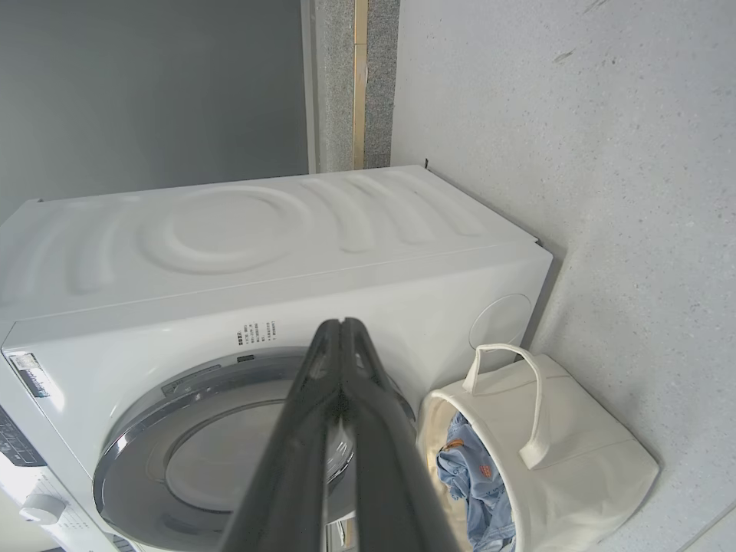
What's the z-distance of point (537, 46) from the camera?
57.1 cm
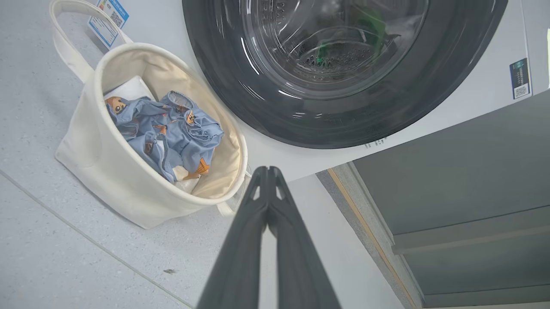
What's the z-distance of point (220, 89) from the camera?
44.3 cm
